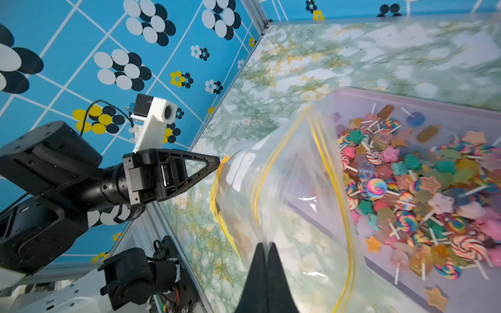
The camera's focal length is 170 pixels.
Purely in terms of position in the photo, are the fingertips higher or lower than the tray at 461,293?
higher

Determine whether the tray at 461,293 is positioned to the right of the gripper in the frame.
yes

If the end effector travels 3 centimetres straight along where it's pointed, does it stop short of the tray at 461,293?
yes

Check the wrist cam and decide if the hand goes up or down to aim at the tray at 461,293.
down

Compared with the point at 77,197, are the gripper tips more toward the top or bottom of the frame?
bottom

